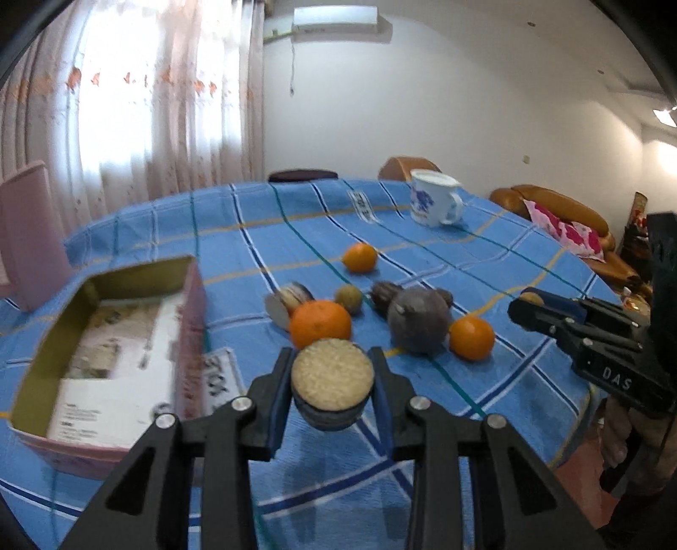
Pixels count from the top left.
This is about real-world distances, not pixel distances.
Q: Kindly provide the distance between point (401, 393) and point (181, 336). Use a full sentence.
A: The vector from point (401, 393) to point (181, 336) has a length of 13.2 cm.
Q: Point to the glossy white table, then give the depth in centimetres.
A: This image doesn't seem to have a glossy white table in it.
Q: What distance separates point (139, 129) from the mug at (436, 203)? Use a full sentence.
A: From point (139, 129) to the mug at (436, 203) it is 139.2 cm.
